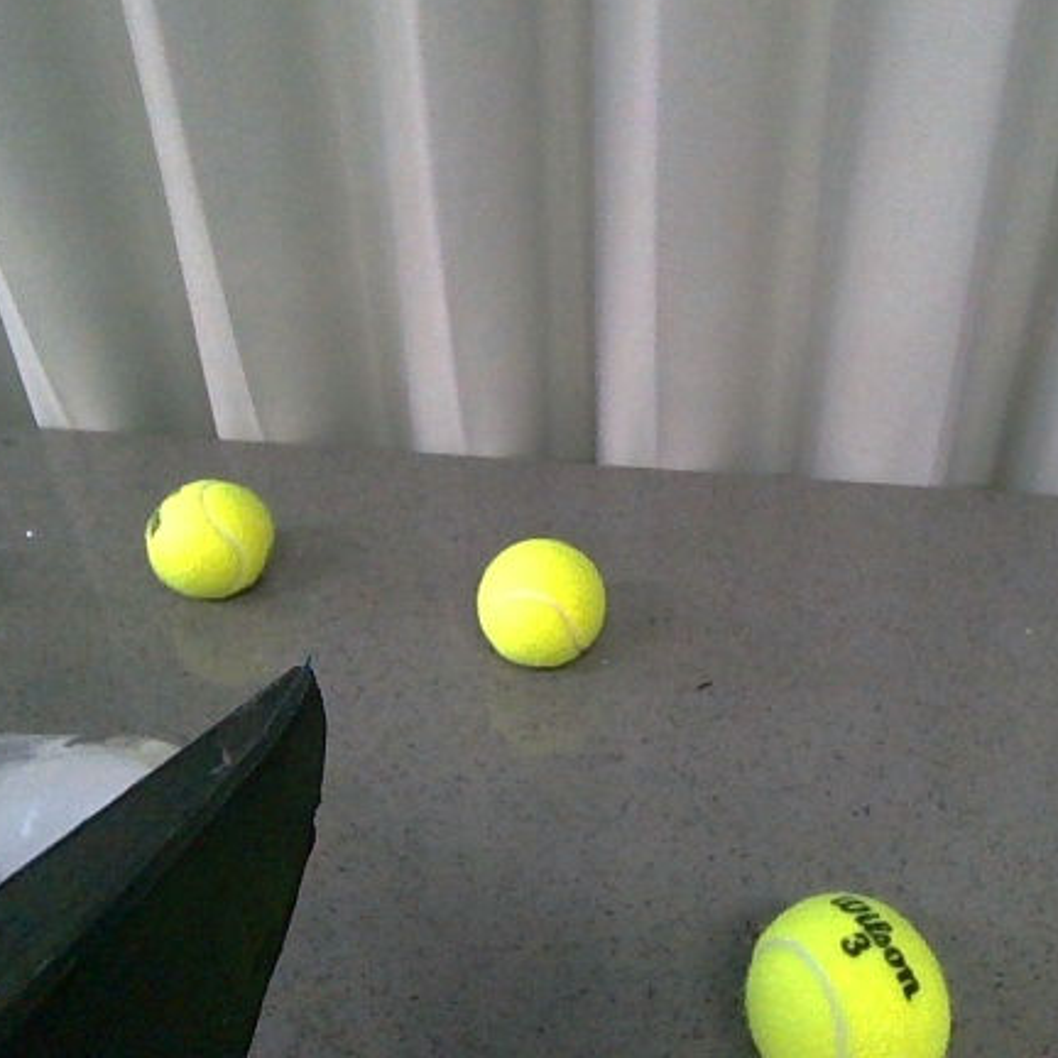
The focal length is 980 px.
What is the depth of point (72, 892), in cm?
6.8
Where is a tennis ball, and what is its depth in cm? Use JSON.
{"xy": [843, 973], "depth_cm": 31.4}
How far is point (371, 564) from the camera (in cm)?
61.4
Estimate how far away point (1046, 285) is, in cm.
68.1
